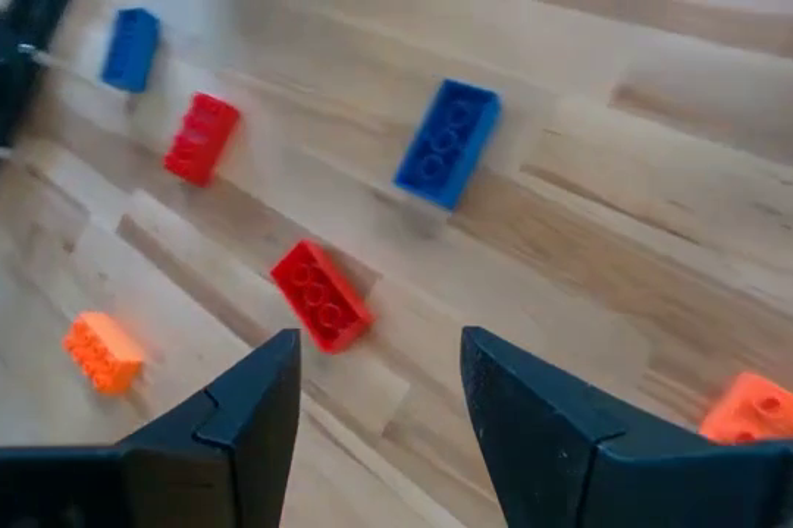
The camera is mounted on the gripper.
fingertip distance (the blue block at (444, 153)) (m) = 0.173
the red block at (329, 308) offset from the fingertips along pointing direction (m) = 0.154
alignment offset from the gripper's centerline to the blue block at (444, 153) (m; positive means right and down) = [0.044, -0.022]
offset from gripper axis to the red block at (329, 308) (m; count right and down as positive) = [-0.018, 0.065]
